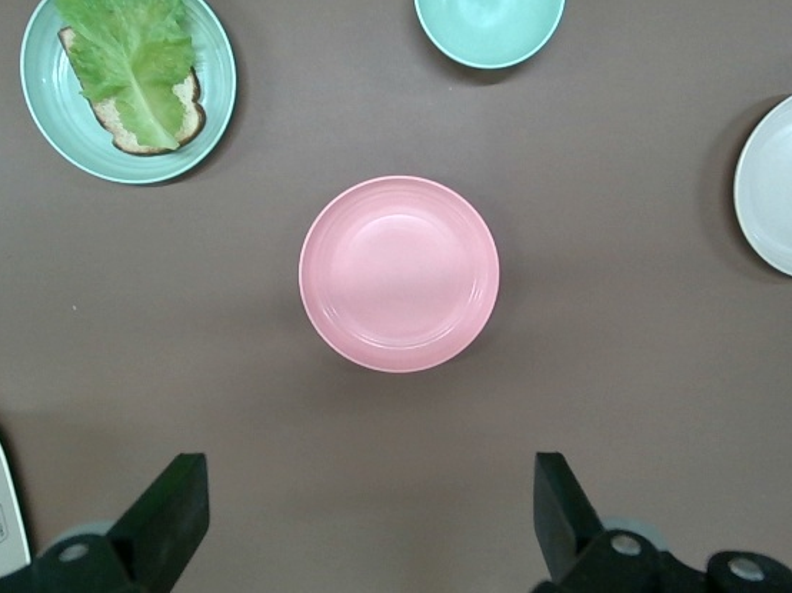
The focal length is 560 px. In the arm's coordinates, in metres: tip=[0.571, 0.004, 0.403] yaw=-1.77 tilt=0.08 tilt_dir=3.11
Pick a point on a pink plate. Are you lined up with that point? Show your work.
Pink plate: at (399, 273)
Going straight down, the gripper lands at: (392, 250)
Error right in the image ~ 0.007 m
Error up in the image ~ -0.024 m
Image right, in the arm's axes = (cos(yaw), sin(yaw)) = (cos(-1.77), sin(-1.77)) = (-0.198, -0.980)
Image up, in the arm's axes = (-sin(yaw), cos(yaw)) = (0.980, -0.198)
Move = error right * image right + error up * image up = 0.007 * (-0.198, -0.980) + (-0.024) * (0.980, -0.198) = (-0.025, -0.002) m
Goal = tip + move = (0.571, 0.004) + (-0.025, -0.002) = (0.546, 0.002) m
Length of the move = sqrt((-0.025)**2 + (-0.002)**2) = 0.025 m
Lined up (within 0.02 m)? 0.025 >= 0.02, so no
